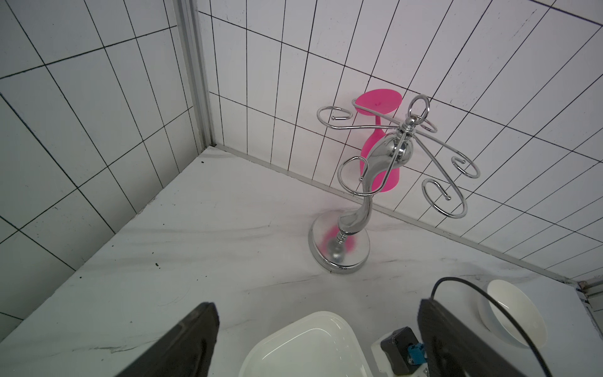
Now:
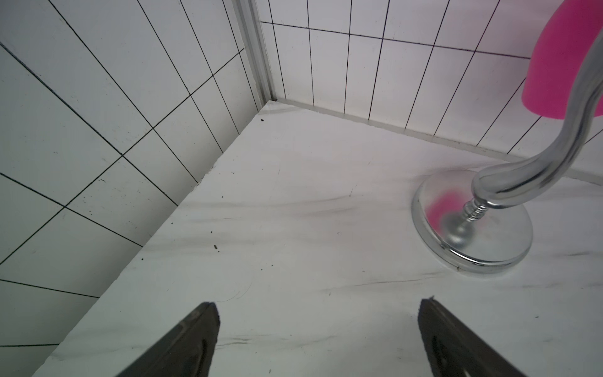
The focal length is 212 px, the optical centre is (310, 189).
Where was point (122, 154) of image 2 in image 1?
[78, 186]
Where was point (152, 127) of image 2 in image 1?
[106, 166]
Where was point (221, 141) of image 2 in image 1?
[163, 178]
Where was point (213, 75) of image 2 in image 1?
[164, 126]
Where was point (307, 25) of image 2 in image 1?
[246, 104]
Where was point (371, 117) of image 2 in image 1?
[289, 168]
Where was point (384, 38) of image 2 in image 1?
[297, 125]
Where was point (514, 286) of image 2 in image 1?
[358, 280]
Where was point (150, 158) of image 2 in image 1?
[100, 190]
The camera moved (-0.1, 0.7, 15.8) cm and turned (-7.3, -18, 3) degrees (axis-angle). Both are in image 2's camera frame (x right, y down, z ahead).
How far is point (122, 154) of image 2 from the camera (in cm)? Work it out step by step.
Match in image 1: (78, 186)
Lens distortion: small
With the camera's turn undone = (78, 186) rotated by (7.3, 18, -3) degrees = (188, 170)
Disparity in x = 188 − 122 = 66 px
Pixels from centre = 188 − 310 = -122 px
Depth = (focal length × move right − pixels from centre × move ahead) / disparity = (212 × (-0.1) − (-122) × 15.8) / 66 = (-21.2 − (-1927.6)) / 66 = 1906.4 / 66 = 28.9 cm
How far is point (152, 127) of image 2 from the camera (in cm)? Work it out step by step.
Match in image 1: (106, 166)
Lens distortion: small
With the camera's turn undone = (106, 166) rotated by (7.3, 18, -3) degrees = (204, 153)
Disparity in x = 204 − 152 = 52 px
Pixels from centre = 204 − 310 = -106 px
Depth = (focal length × move right − pixels from centre × move ahead) / disparity = (212 × (-0.1) − (-106) × 15.8) / 52 = (-21.2 − (-1674.8)) / 52 = 1653.6 / 52 = 31.8 cm
